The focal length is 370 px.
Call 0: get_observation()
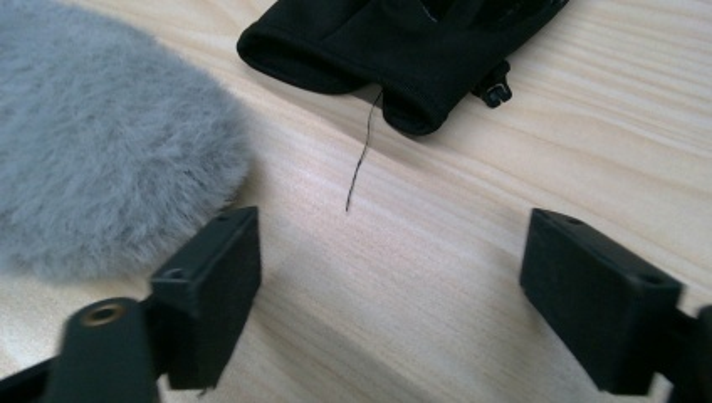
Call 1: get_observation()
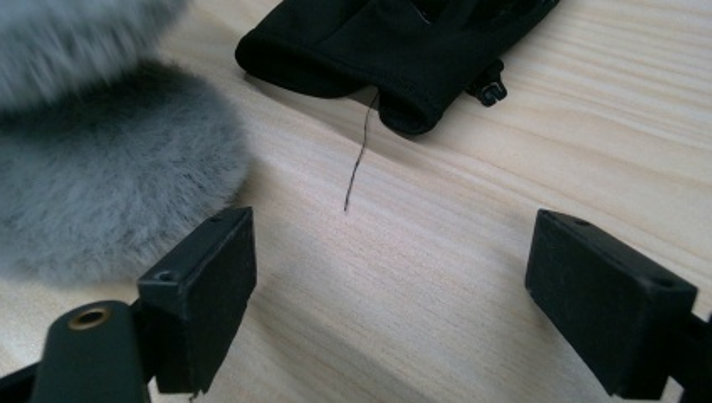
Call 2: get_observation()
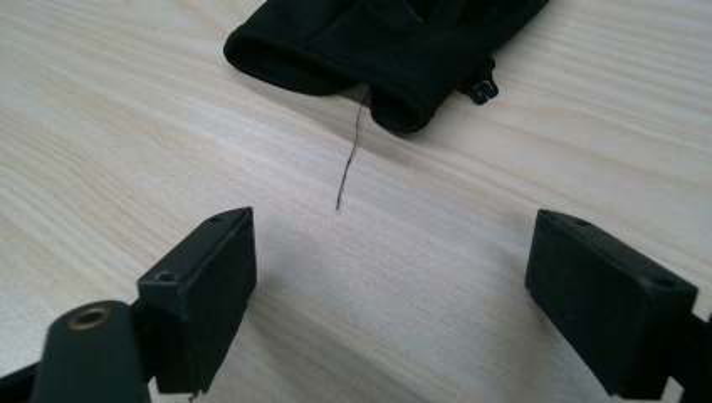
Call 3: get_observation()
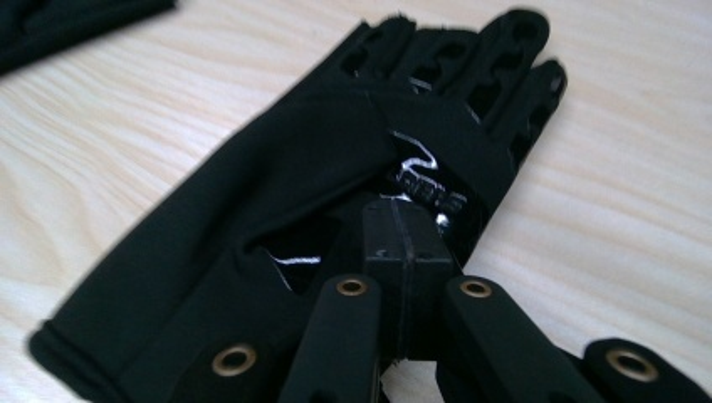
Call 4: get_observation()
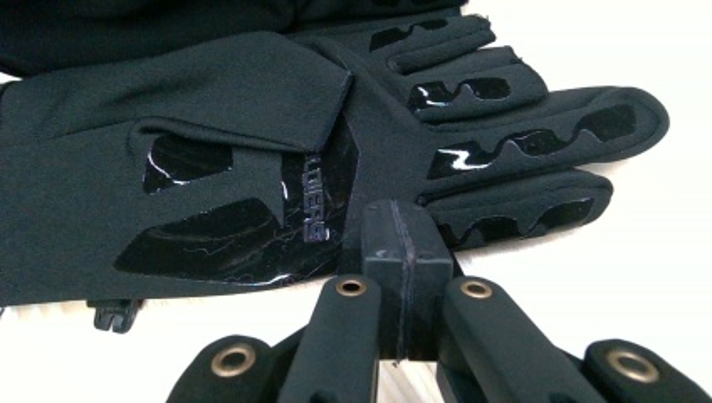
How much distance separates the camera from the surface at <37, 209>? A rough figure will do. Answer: Roughly 12 cm.
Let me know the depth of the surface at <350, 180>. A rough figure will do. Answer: Roughly 11 cm.
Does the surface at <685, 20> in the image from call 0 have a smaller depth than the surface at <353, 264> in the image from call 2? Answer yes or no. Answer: No.
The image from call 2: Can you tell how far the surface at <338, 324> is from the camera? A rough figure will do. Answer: Roughly 10 cm.
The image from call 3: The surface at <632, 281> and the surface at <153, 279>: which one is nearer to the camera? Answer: The surface at <153, 279>.
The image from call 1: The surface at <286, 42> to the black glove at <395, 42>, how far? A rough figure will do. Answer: Roughly 4 cm.
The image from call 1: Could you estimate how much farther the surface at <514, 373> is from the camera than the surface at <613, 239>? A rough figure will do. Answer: Roughly 2 cm.
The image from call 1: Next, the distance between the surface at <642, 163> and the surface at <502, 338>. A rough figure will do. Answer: Roughly 8 cm.
